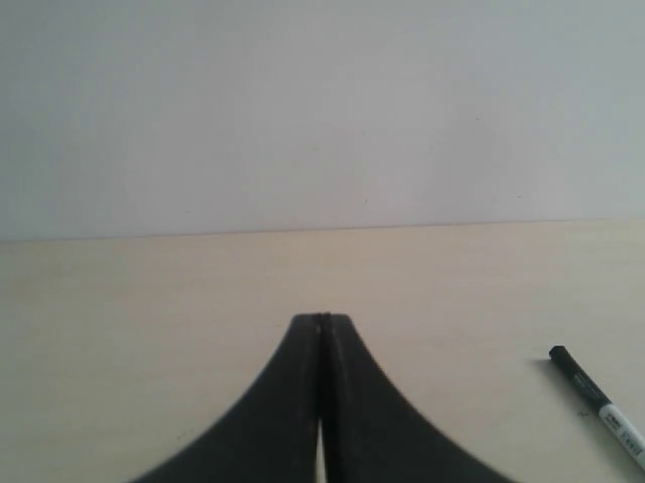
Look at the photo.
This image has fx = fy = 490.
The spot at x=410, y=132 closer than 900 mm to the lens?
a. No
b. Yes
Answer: b.
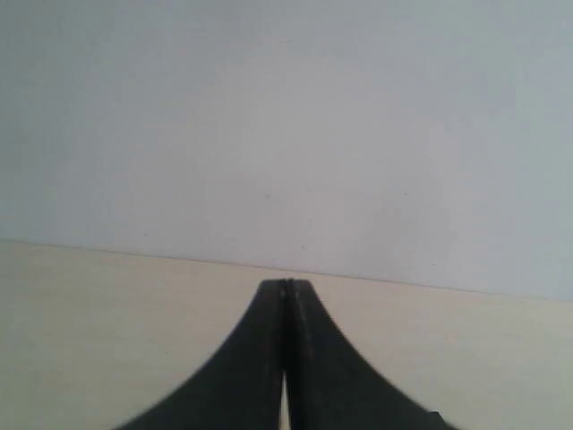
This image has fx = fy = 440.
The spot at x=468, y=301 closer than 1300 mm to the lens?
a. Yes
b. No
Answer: a.
